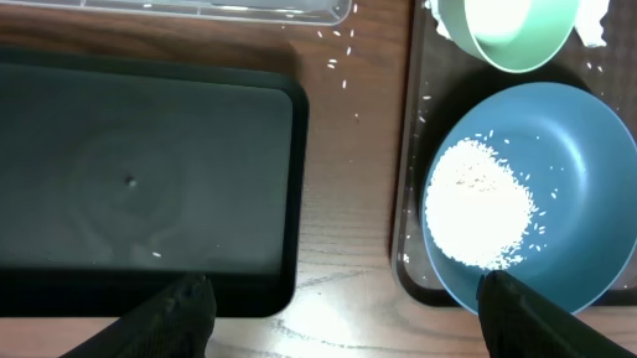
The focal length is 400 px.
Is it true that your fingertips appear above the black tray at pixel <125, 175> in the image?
no
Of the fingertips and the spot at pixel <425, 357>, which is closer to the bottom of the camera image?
the spot at pixel <425, 357>
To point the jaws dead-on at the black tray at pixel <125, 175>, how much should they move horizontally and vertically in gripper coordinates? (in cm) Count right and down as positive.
[-16.9, 8.1]
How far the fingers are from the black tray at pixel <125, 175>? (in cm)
27.4
